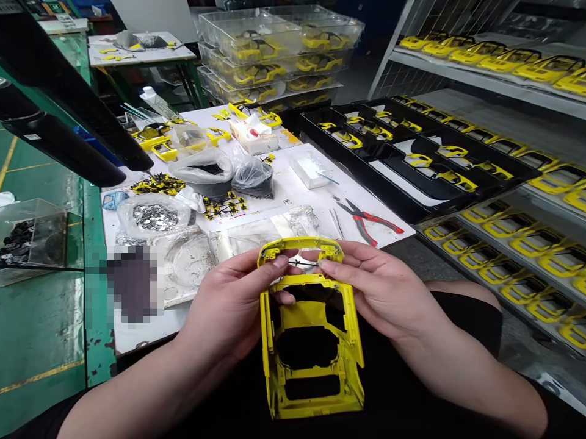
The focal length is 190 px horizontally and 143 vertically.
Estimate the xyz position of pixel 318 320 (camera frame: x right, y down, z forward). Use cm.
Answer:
(3.2, 16.8, 24.2)

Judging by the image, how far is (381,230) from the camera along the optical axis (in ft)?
1.43

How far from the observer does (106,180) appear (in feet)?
1.57

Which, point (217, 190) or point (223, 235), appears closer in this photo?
point (223, 235)

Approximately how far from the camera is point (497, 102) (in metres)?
1.05

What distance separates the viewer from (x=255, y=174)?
40.0cm

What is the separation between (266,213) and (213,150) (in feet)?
0.73

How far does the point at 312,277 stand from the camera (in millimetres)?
220

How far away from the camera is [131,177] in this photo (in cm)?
50.9

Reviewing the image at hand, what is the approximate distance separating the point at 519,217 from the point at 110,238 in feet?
4.97

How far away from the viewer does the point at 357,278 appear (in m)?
0.20

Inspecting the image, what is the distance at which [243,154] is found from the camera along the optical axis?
0.41 meters

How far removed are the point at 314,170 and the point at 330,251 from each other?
0.36 m

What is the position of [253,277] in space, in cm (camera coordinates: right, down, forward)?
(-4.0, 7.7, 18.9)

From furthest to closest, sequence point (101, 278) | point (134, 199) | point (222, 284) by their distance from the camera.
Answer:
point (134, 199) > point (101, 278) > point (222, 284)

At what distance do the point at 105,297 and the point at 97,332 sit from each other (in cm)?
7.1

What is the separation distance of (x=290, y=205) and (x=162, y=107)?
627 millimetres

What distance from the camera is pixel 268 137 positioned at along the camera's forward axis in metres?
0.54

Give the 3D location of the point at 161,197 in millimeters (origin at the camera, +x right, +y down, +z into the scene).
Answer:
(-284, -62, 397)

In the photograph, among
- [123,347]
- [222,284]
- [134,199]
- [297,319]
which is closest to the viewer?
[222,284]

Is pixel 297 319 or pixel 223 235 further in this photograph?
pixel 223 235

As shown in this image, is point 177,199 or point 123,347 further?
point 177,199

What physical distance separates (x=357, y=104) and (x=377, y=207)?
616 millimetres
